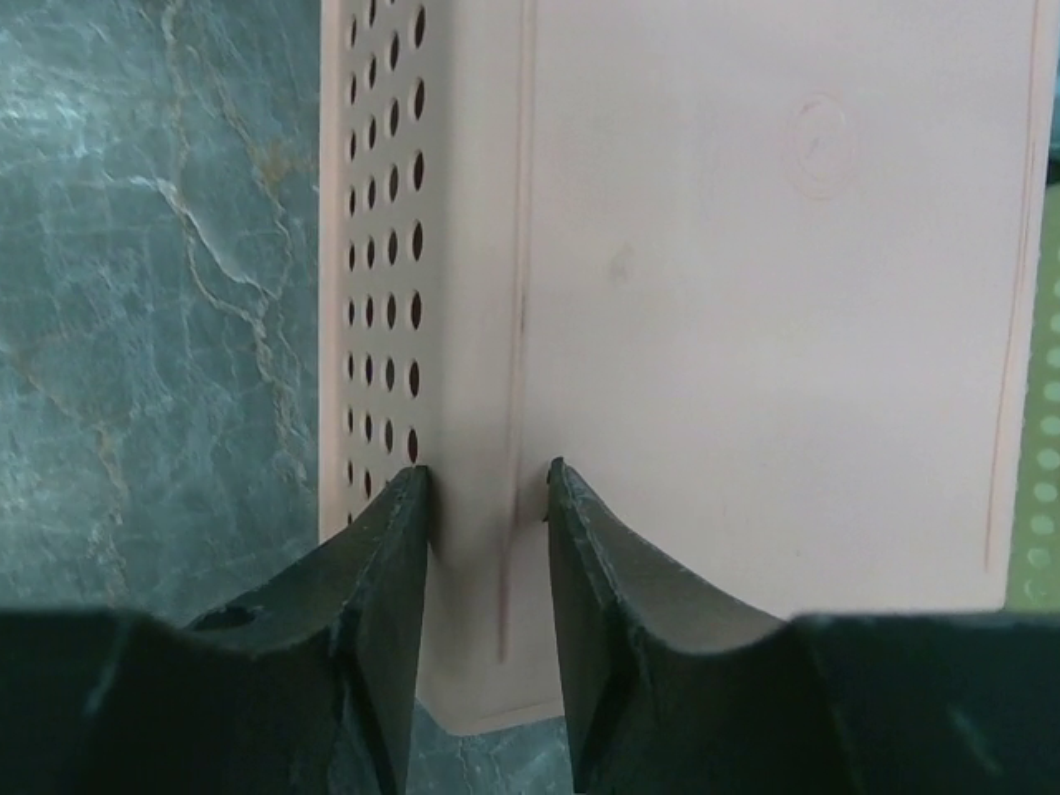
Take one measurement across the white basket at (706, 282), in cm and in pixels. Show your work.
Real span ≈ 20.7 cm
Edge pixels: (320, 366), (1024, 366)
Span in pixels = 1024 − 320 = 704 px
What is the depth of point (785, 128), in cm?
16.6
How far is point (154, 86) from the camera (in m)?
0.182
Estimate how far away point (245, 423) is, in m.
0.200
